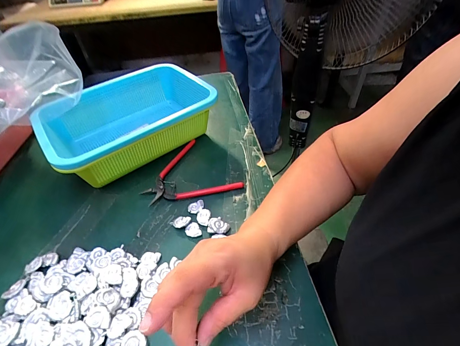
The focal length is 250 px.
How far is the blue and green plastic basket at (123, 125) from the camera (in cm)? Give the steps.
Edges: (45, 157), (215, 88)
Actual size parallel to the image plane ≈ 31.6 cm
Size in pixels = √((215 − 45)² + (157 − 88)²) = 183 px
Distance from the camera = focal length × actual size ÷ size in pixels = 250 × 31.6 ÷ 183 = 43.2 cm
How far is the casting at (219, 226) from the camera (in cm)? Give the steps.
Edges: (207, 226), (230, 226)
Actual size parallel to the image plane ≈ 3.0 cm
Size in pixels = 230 − 207 = 23 px
Distance from the camera = focal length × actual size ÷ size in pixels = 250 × 3.0 ÷ 23 = 32.6 cm
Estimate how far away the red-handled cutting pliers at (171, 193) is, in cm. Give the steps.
Edges: (195, 139), (145, 194)
Actual size parallel to the image plane ≈ 11.5 cm
Size in pixels = √((195 − 145)² + (194 − 139)²) = 74 px
Distance from the camera = focal length × actual size ÷ size in pixels = 250 × 11.5 ÷ 74 = 38.9 cm
